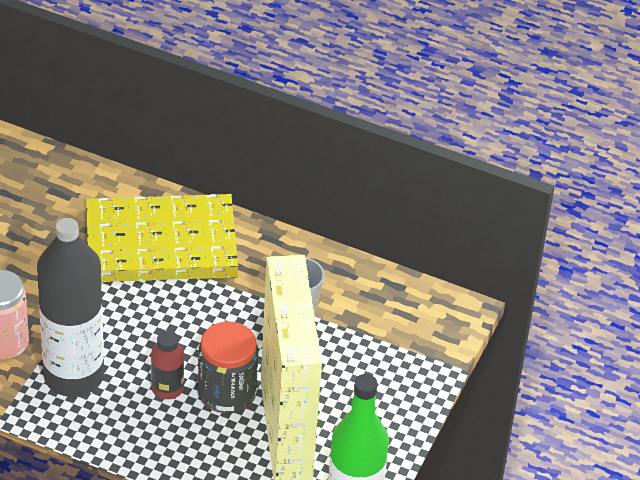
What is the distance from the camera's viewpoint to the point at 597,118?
5.102 m

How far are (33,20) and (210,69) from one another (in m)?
0.313

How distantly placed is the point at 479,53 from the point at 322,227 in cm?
166.3

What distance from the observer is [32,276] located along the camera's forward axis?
3.398 meters

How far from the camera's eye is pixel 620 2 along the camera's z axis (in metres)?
5.390

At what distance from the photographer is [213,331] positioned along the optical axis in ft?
10.455

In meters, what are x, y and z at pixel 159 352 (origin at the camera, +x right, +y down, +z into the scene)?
(-0.228, 0.160, 3.187)

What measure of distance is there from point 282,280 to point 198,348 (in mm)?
210

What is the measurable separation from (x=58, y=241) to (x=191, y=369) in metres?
0.344

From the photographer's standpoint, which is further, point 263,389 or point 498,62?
point 498,62

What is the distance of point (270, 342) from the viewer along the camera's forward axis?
3090 millimetres

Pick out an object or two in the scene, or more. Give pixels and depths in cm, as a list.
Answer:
- bottle [167,366]: 319.1 cm
- book [163,237]: 343.4 cm

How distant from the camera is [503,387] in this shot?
3742mm

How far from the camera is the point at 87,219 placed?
11.326ft

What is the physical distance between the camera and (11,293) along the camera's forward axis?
126.22 inches

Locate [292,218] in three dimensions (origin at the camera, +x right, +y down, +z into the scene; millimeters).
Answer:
(-45, -35, 3686)

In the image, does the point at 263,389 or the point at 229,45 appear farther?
the point at 229,45

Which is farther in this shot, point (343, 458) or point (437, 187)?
point (437, 187)
